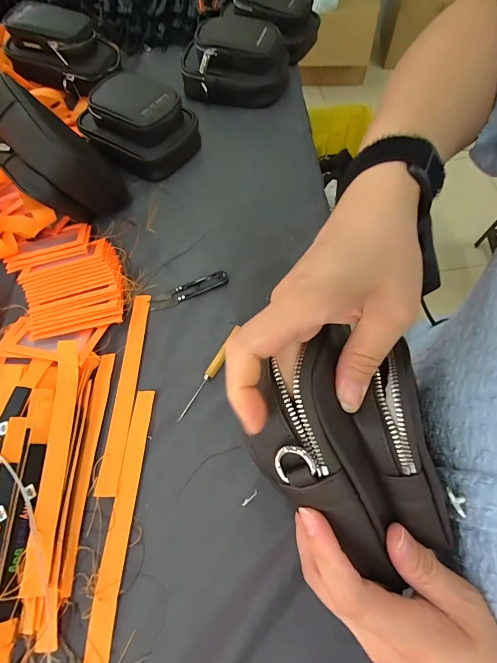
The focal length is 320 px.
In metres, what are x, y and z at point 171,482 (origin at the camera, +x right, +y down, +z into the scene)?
(-0.076, 0.147, 0.315)

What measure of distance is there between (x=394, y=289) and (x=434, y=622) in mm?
175

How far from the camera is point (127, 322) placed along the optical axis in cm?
38.8

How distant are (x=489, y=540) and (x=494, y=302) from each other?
0.14 m

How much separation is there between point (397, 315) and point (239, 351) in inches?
3.24

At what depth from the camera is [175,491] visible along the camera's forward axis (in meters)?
0.31

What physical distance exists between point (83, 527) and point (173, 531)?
8.5 cm

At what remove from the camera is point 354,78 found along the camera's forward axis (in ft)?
5.27

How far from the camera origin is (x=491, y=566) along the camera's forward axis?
0.610ft

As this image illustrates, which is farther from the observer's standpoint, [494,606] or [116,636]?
[116,636]

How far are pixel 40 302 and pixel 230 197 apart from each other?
11.39 inches

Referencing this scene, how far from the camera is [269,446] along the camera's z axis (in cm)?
18.1

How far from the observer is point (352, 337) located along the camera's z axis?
17.7cm

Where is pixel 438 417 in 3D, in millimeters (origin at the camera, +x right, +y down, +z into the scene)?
(132, 59, 224)

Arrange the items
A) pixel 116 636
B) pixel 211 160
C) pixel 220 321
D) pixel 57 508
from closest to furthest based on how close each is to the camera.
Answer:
pixel 116 636 → pixel 57 508 → pixel 220 321 → pixel 211 160

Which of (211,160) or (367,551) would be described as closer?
(367,551)

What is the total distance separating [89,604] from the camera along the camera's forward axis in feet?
0.90

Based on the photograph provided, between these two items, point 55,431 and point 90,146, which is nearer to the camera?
point 55,431

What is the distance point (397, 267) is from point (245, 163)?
16.63 inches

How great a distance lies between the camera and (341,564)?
0.17m

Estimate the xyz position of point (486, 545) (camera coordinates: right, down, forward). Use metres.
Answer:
(0.140, 0.126, 0.190)

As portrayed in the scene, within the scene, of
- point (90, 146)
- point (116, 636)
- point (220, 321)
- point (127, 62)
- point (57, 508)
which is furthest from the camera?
point (127, 62)

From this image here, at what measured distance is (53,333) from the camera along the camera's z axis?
1.208ft
